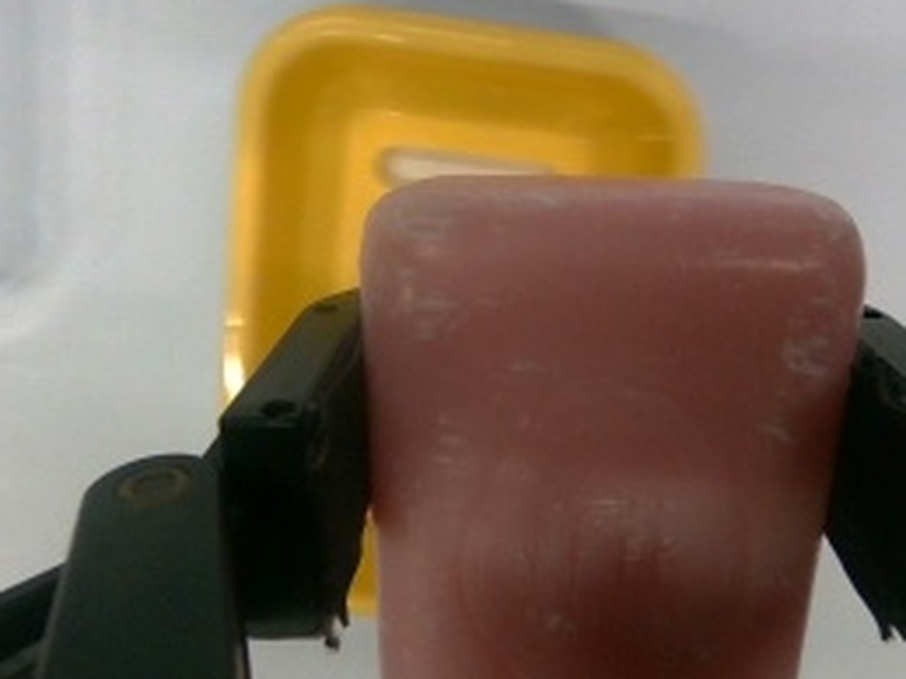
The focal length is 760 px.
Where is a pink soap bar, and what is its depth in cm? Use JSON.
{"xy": [610, 320], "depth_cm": 6.4}
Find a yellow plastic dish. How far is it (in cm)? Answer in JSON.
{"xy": [393, 96], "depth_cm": 16.7}
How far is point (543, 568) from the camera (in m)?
0.069
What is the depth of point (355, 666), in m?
0.217
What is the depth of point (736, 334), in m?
0.065
